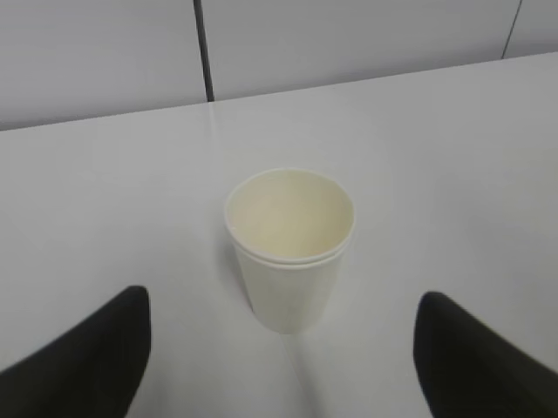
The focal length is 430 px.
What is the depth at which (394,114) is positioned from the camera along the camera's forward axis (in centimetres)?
46.7

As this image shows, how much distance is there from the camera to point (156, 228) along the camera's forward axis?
0.322 metres

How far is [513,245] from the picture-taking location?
326 mm

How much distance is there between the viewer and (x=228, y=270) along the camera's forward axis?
29.3 centimetres

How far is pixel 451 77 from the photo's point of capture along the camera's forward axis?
0.543 m

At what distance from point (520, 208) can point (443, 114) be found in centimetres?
15.2

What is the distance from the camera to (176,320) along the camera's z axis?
0.861 feet

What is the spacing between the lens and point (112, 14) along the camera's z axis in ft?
1.391

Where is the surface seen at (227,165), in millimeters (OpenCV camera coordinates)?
(-49, -28, 384)

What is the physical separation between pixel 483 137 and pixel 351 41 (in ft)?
0.626

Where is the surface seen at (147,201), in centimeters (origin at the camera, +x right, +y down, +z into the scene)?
(-10.7, 0.3, 34.5)

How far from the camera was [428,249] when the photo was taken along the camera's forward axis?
0.318 m

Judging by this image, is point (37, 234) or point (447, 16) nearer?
point (37, 234)

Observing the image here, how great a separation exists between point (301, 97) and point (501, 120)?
0.218 m

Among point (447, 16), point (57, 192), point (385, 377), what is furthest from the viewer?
point (447, 16)

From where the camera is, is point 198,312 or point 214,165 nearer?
point 198,312

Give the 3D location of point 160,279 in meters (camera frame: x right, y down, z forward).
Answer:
(-0.080, 0.054, 0.286)

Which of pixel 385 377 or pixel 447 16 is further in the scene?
pixel 447 16

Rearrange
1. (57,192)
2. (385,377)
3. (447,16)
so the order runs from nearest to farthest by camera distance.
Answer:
1. (385,377)
2. (57,192)
3. (447,16)

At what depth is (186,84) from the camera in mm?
487

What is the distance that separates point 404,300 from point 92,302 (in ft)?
0.656

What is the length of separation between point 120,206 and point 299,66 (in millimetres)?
284
